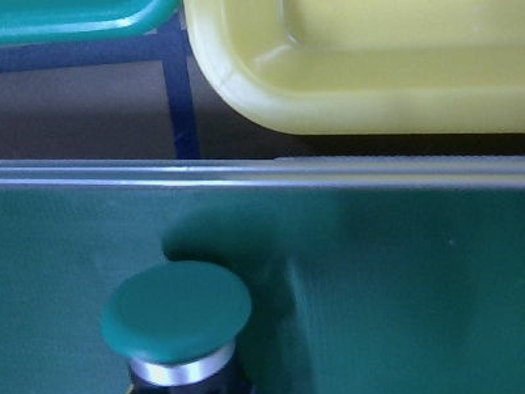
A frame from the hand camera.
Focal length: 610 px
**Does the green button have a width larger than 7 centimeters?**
nope

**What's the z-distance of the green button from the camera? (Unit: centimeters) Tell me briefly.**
The distance from the camera to the green button is 16.3 centimeters.

